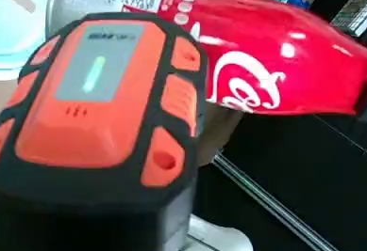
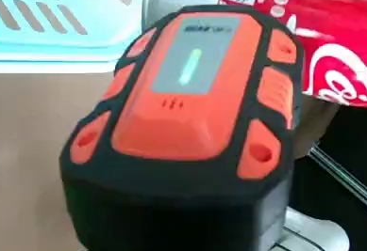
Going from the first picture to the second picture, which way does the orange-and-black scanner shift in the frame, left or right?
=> Right.
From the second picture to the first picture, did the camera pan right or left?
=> Right.
